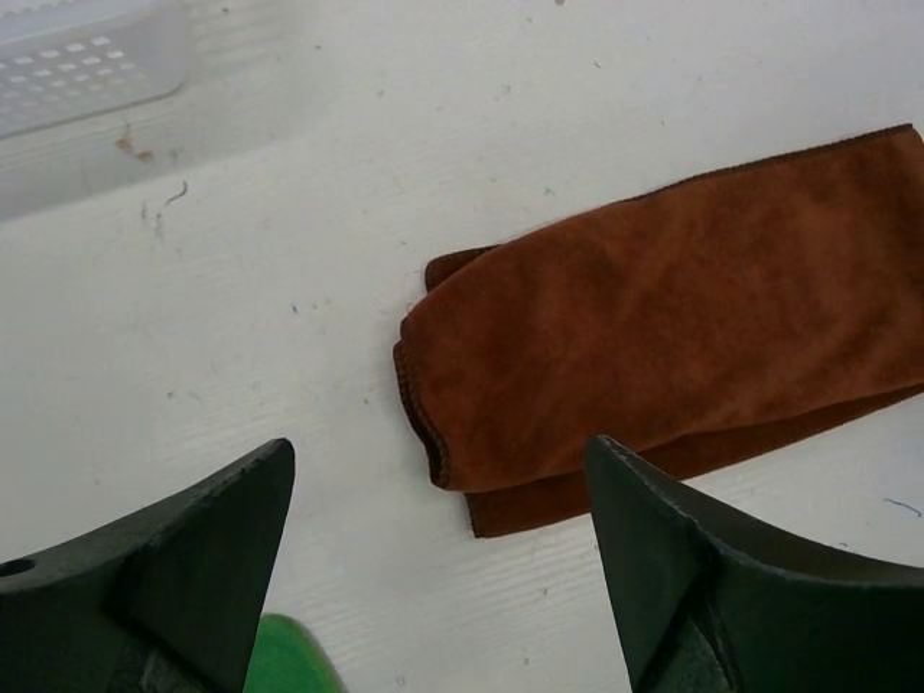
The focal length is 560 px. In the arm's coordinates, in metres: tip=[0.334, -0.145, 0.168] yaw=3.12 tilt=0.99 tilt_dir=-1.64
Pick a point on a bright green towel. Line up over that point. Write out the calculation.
Bright green towel: at (290, 663)
Spot straight below the gripper: (429, 438)
Error right in the picture ~ -0.067 m
Error up in the picture ~ -0.111 m
Picture right, in the arm's axes = (cos(yaw), sin(yaw)) = (cos(3.12), sin(3.12)) = (-1.000, 0.022)
Picture up, in the arm's axes = (-sin(yaw), cos(yaw)) = (-0.022, -1.000)
Move = error right * picture right + error up * picture up = -0.067 * (-1.000, 0.022) + (-0.111) * (-0.022, -1.000) = (0.069, 0.110) m
Target = tip + move = (0.334, -0.145) + (0.069, 0.110) = (0.403, -0.035) m
Length of the move = sqrt(0.069**2 + 0.110**2) = 0.130 m
Already lined up (within 0.02 m)? 0.130 >= 0.02, so no
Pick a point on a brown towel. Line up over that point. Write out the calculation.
Brown towel: at (713, 318)
Spot straight below the gripper: (429, 438)
Error right in the picture ~ 0.161 m
Error up in the picture ~ 0.068 m
Picture right, in the arm's axes = (cos(yaw), sin(yaw)) = (cos(3.12), sin(3.12)) = (-1.000, 0.022)
Picture up, in the arm's axes = (-sin(yaw), cos(yaw)) = (-0.022, -1.000)
Move = error right * picture right + error up * picture up = 0.161 * (-1.000, 0.022) + 0.068 * (-0.022, -1.000) = (-0.162, -0.064) m
Target = tip + move = (0.334, -0.145) + (-0.162, -0.064) = (0.172, -0.209) m
Length of the move = sqrt((-0.162)**2 + (-0.064)**2) = 0.174 m
Already lined up (within 0.02 m)? 0.174 >= 0.02, so no
